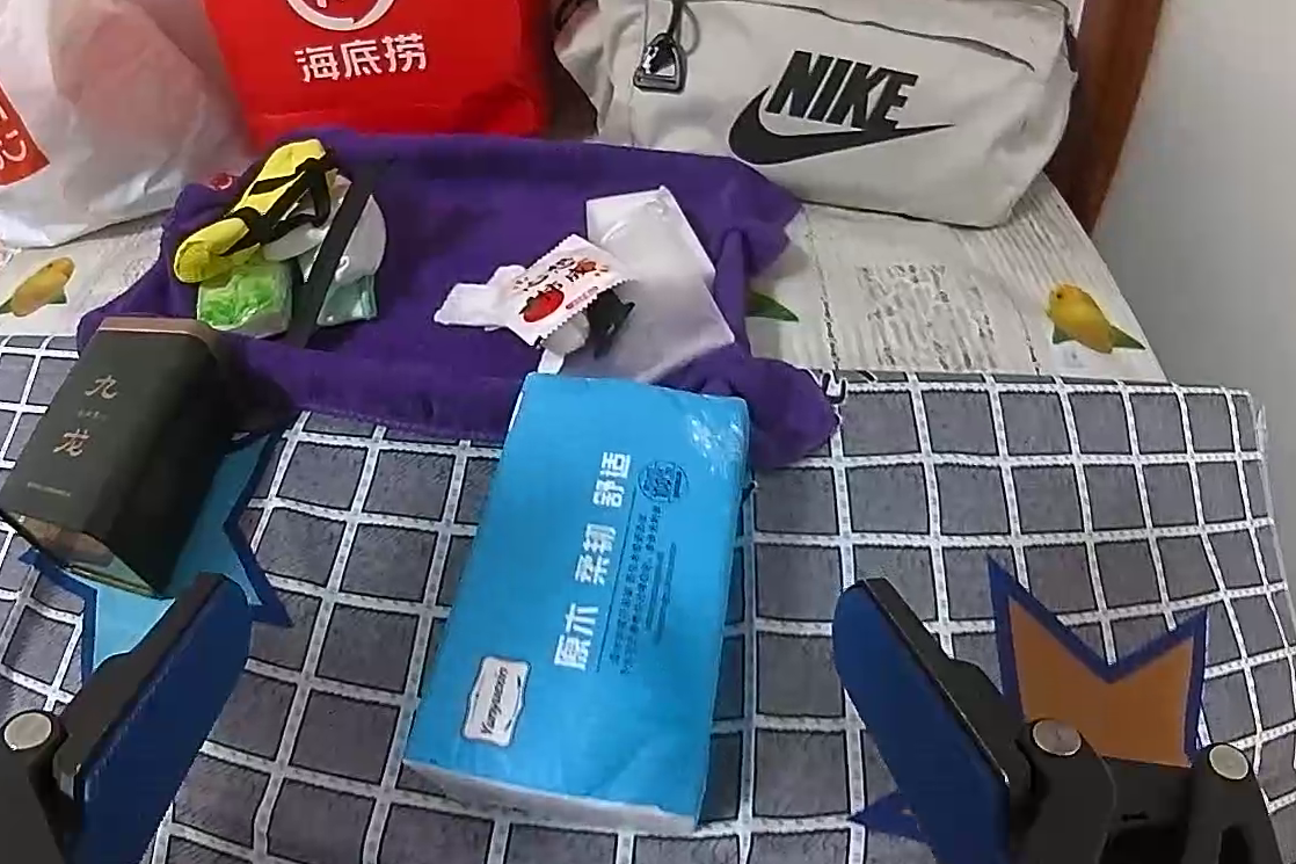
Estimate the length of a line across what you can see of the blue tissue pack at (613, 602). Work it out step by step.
Real size: about 8.4 cm
Opposite edges: (460, 579), (724, 620)
Size in the image = sqrt((724 - 460)^2 + (620 - 579)^2) = 267 px
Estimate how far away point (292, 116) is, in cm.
48.1
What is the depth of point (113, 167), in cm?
43.9
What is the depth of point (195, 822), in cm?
21.1
